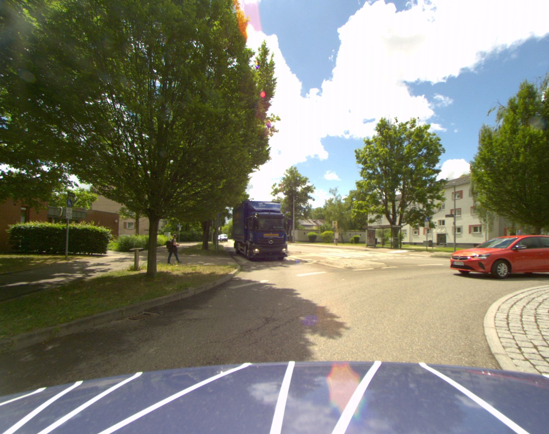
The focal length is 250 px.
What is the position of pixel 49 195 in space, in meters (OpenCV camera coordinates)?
(-10.58, -0.96, 12.99)

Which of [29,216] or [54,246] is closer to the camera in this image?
[54,246]

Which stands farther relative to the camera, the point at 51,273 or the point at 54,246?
the point at 54,246

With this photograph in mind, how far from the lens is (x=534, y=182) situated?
12906 millimetres

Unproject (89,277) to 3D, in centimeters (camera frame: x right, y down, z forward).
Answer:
(-651, 217, 943)

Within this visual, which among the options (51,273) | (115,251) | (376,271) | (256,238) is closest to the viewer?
(51,273)

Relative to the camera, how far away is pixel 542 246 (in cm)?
805

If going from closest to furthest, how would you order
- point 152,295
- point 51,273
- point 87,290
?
point 152,295, point 87,290, point 51,273

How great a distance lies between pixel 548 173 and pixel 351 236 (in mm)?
51239

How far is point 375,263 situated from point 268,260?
693 centimetres

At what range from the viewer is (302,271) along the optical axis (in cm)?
1231

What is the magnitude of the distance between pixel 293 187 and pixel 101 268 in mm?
43652

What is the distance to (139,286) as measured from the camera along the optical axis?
764 cm

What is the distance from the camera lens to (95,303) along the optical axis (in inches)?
240

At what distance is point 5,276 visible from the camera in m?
9.29

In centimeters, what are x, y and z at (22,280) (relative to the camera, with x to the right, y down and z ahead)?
(-796, 205, 858)

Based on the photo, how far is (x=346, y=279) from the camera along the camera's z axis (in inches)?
366

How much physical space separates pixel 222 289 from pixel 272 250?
778cm

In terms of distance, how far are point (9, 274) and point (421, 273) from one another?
628 inches

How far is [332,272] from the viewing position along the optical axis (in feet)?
38.0

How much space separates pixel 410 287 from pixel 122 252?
19.8 metres

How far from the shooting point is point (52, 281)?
858cm

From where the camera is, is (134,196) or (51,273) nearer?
(134,196)
